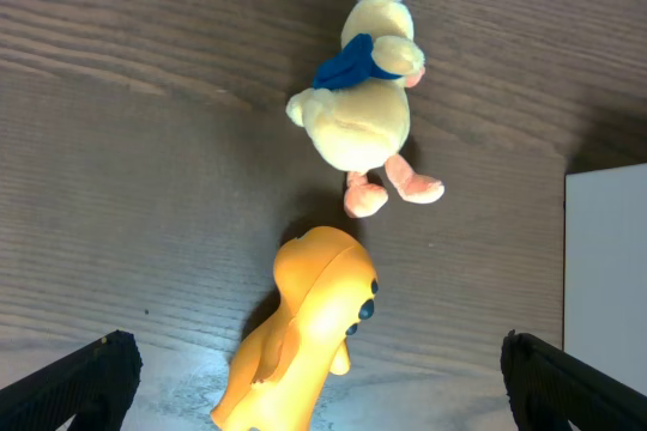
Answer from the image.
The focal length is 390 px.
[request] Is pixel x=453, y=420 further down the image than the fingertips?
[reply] Yes.
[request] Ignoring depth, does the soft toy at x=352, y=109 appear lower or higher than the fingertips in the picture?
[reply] Higher.
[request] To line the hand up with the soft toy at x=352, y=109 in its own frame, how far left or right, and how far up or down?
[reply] 22 mm to the right; 27 mm up.
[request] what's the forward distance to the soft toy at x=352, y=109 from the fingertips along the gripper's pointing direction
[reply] 165 mm.
